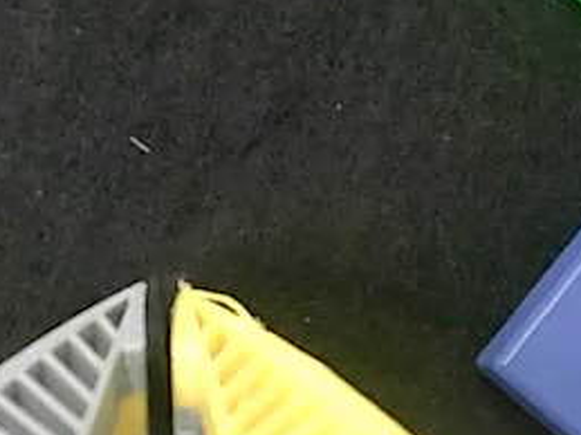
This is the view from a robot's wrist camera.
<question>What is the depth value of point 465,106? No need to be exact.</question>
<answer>15 cm</answer>
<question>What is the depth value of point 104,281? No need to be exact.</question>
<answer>14 cm</answer>
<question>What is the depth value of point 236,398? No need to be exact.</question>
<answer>11 cm</answer>
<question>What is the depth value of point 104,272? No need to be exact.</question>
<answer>14 cm</answer>
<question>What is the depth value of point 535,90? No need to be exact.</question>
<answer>15 cm</answer>
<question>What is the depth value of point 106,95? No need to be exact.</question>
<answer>14 cm</answer>
